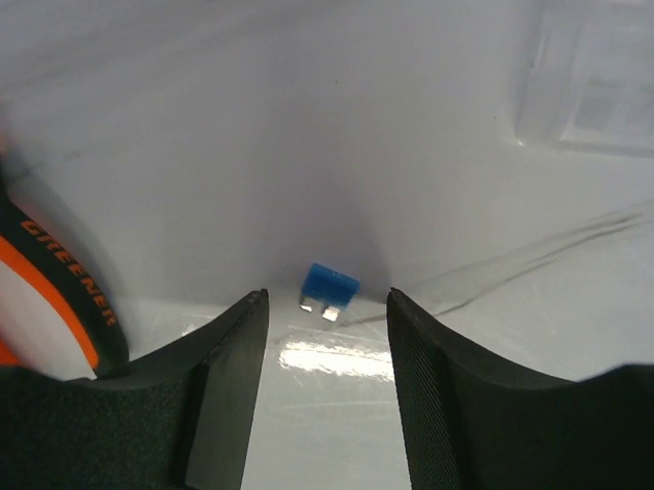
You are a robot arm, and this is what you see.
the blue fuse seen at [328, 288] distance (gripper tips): 0.007 m
